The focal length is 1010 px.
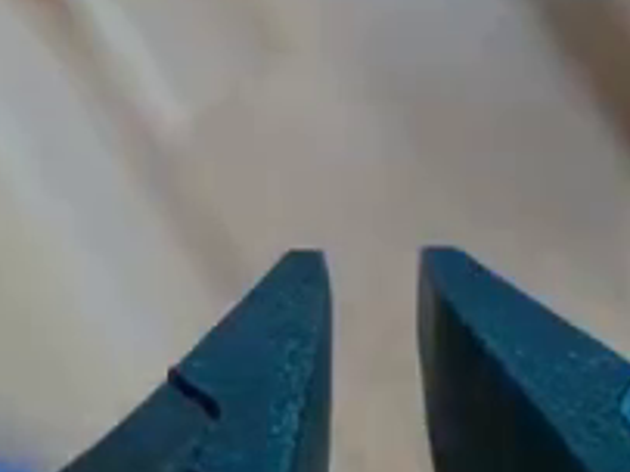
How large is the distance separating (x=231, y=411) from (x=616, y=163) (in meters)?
0.164

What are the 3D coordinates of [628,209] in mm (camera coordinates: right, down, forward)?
(66, -6, 217)

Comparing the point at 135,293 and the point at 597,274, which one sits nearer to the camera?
the point at 597,274

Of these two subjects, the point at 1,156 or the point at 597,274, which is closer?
the point at 597,274

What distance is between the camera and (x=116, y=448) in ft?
0.216

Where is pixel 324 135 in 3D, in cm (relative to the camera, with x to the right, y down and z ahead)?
(0.2, -2.4, 23.3)

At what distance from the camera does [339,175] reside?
0.234 m

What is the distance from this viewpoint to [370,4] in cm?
22.3

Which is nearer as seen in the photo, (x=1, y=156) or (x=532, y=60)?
(x=532, y=60)

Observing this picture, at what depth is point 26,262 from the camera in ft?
0.868

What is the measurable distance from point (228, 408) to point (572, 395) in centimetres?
2.4

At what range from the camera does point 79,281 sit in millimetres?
261

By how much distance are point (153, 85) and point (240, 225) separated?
40 mm

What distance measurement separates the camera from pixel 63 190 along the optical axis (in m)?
0.257

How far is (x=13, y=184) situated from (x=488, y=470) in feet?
0.666

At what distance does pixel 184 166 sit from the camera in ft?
0.805

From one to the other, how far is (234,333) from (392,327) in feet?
0.516

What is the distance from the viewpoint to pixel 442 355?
0.308ft

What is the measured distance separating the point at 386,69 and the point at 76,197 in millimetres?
87

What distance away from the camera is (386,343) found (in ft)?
0.786

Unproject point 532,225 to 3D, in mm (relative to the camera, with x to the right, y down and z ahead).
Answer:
(47, -3, 224)
